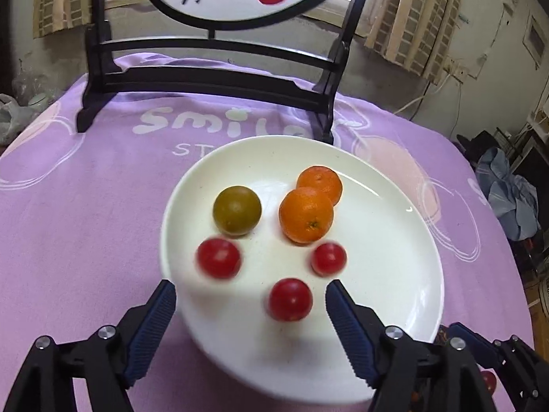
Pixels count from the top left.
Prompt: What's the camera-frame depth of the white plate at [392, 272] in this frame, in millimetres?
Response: 204 mm

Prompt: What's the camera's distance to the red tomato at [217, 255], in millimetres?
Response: 162 mm

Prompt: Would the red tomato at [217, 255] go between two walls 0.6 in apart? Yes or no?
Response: no

